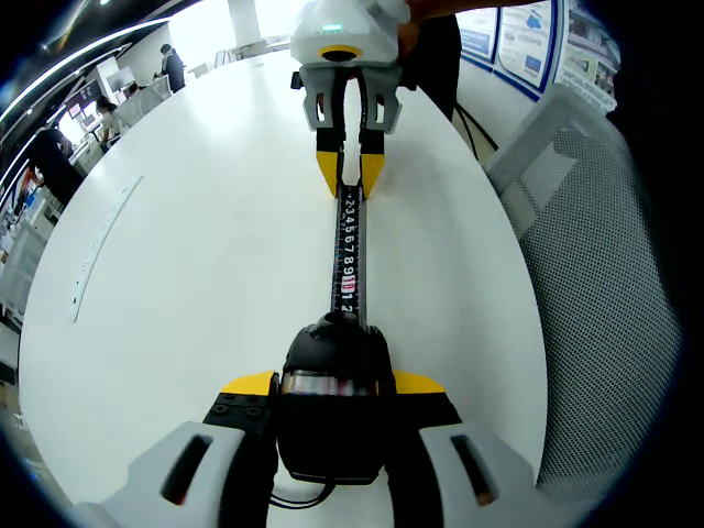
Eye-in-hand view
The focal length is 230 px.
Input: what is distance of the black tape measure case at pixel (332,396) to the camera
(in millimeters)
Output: 71 millimetres
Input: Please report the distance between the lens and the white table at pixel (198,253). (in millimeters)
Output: 198 millimetres
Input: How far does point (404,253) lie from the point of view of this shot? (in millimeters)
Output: 191 millimetres
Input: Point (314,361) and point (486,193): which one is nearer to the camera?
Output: Point (314,361)
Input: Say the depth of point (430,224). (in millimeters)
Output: 205 millimetres
